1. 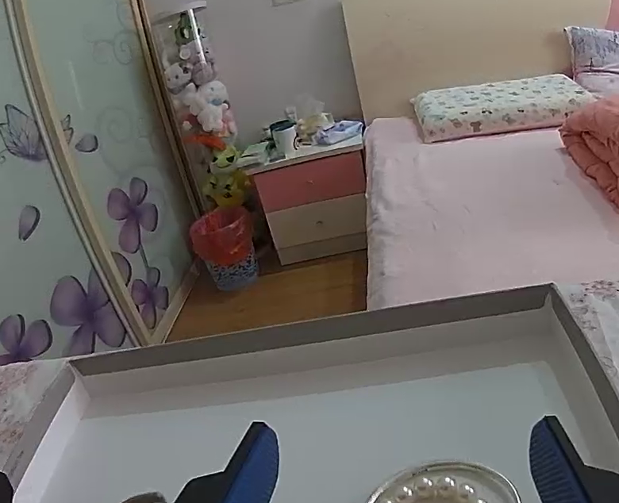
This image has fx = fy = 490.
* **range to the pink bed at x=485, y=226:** 1.03 meters.
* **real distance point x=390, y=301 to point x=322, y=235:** 1.11 meters.
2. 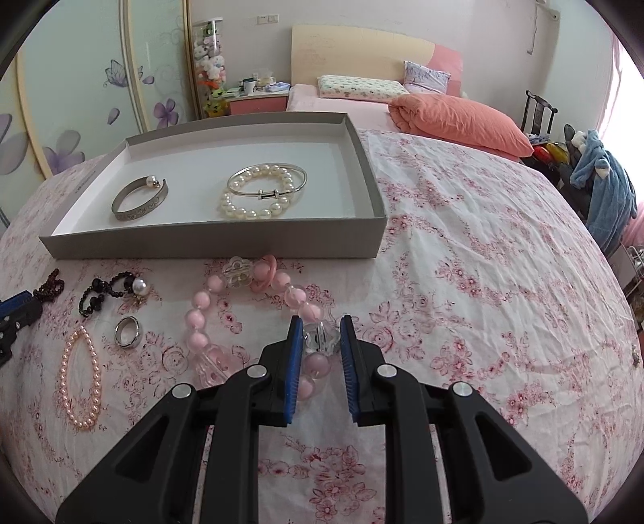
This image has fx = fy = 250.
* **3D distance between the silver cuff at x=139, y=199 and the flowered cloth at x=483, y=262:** 0.32 meters.
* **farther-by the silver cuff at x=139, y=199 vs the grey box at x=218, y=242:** 0.06 meters.
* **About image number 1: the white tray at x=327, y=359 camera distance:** 0.28 meters.
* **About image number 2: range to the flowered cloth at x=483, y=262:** 0.16 meters.
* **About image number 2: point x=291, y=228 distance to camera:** 0.13 meters.
